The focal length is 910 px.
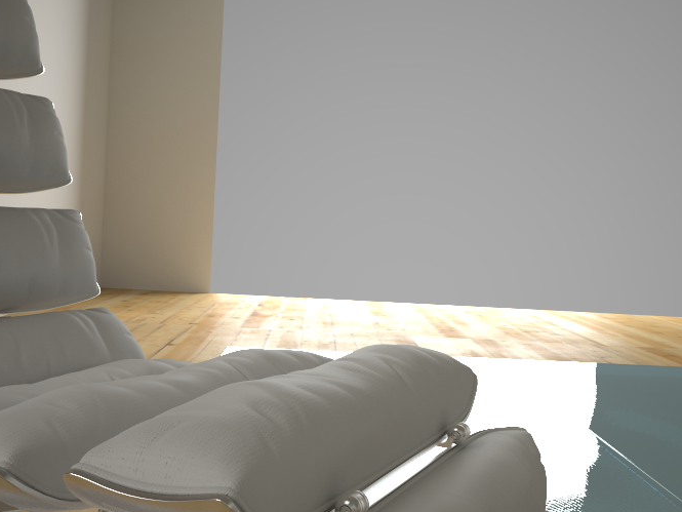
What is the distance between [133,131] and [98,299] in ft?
4.46

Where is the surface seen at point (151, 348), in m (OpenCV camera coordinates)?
(-0.73, 0.36, 3.59)

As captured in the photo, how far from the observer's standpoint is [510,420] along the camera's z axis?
99.3 inches

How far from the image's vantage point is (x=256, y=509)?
0.56 metres

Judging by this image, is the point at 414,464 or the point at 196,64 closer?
the point at 414,464

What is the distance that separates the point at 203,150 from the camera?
6.32 meters

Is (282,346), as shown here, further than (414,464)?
Yes

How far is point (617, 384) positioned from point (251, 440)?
2883 mm

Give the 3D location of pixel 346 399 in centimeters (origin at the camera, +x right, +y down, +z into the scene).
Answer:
(0, 12, 73)

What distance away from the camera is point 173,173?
6315mm

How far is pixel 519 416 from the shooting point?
259cm

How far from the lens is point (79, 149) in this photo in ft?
18.5

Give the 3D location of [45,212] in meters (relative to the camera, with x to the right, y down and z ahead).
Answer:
(-0.37, -0.05, 1.18)

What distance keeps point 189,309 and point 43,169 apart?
4.00 m

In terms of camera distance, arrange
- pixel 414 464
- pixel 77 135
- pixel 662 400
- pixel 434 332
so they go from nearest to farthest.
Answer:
1. pixel 414 464
2. pixel 662 400
3. pixel 434 332
4. pixel 77 135

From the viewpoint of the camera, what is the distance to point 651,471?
2023 millimetres

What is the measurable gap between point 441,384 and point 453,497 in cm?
19

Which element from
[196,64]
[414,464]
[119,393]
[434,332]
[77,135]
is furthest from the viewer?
[196,64]

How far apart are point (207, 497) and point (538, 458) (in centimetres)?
52

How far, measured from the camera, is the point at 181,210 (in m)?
6.33

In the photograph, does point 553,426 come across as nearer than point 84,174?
Yes

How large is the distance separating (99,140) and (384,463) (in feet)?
18.6

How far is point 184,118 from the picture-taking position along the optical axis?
6.30m
